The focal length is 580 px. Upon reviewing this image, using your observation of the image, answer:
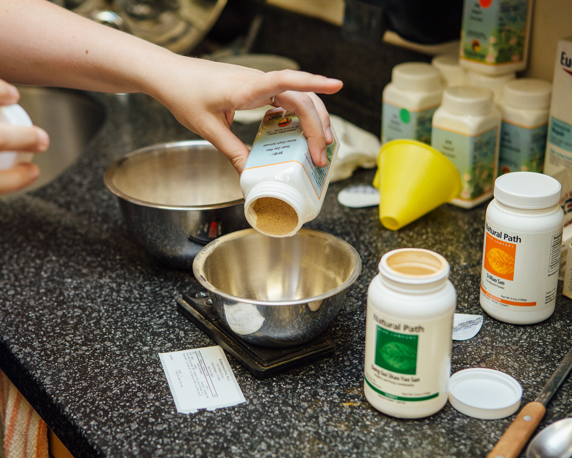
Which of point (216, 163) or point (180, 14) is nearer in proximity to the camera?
point (216, 163)

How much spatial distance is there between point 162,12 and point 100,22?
0.16 meters

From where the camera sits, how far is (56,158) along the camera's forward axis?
1661 millimetres

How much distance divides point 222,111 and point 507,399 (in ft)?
1.57

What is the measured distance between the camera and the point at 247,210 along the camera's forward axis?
0.67 metres

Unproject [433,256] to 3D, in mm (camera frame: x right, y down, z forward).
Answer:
(145, 27, 569)

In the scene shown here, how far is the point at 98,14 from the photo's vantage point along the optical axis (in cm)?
151

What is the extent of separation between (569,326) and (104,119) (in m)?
1.27

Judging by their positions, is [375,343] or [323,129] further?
[323,129]

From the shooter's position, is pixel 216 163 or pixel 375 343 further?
pixel 216 163

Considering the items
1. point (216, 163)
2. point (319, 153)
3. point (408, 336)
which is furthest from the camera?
point (216, 163)

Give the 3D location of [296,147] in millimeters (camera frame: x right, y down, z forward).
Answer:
(12, -93, 659)

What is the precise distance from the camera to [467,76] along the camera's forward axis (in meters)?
1.04

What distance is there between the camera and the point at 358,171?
46.6 inches

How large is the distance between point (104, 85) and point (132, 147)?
45 centimetres

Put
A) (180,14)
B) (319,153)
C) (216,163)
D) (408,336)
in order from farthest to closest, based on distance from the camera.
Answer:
(180,14), (216,163), (319,153), (408,336)

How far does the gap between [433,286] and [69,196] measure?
2.81 feet

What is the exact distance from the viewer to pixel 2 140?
583mm

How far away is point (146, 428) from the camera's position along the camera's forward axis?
0.61m

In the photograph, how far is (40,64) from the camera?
857 millimetres

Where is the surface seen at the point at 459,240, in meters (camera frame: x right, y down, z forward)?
(0.28, 0.02, 0.94)

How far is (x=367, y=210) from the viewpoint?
1056 mm

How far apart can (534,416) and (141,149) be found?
70 cm
